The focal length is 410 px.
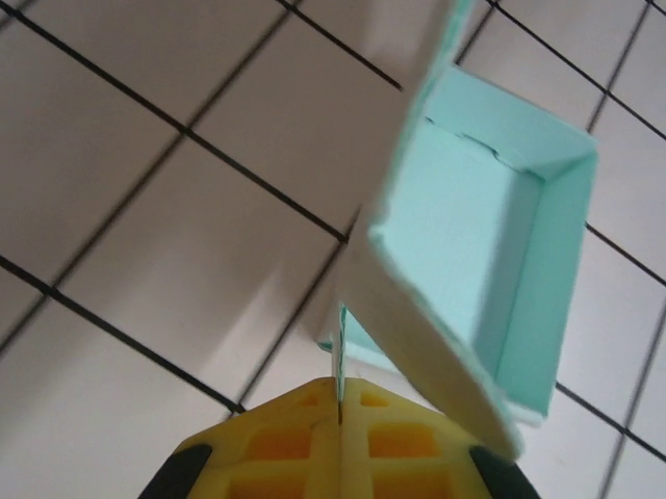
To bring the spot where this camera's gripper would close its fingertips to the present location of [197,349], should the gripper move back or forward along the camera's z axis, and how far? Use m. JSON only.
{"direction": "forward", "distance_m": 0.101}

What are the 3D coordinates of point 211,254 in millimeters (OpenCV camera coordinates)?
(-59, 1, 204)

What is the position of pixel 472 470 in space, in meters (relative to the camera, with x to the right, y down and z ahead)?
(0.020, 0.031, 0.058)

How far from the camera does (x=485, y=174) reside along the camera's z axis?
0.248 m

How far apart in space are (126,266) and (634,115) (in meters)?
0.341

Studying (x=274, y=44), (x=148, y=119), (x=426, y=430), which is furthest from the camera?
(x=274, y=44)

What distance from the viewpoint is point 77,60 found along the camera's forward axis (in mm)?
207

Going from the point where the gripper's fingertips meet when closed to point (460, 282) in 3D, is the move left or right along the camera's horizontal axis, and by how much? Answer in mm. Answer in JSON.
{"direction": "right", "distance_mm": 72}

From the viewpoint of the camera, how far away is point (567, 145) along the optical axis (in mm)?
227

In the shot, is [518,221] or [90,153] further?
[518,221]

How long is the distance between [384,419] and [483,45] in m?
0.272

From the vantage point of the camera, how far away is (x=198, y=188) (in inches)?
8.21

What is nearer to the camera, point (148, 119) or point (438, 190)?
point (148, 119)

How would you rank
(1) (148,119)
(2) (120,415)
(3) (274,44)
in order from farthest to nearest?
(3) (274,44)
(1) (148,119)
(2) (120,415)

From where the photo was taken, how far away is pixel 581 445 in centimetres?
23.1

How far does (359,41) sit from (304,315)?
6.57 inches

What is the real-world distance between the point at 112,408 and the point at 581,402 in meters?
0.249

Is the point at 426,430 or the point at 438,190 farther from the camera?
the point at 438,190

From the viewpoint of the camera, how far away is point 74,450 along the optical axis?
0.176m

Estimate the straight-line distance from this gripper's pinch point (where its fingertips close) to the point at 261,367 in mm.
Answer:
114

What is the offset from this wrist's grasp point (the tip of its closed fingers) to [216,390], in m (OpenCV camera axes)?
(-0.055, 0.031, 0.100)

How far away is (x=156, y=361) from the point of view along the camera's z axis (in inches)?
7.47

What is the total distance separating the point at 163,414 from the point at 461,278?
168mm

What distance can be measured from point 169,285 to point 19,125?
0.343 feet

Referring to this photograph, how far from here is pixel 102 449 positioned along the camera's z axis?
178mm

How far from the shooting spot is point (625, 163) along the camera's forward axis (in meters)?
0.278

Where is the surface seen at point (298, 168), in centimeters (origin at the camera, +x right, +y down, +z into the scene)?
(-1.8, -4.5, 22.3)
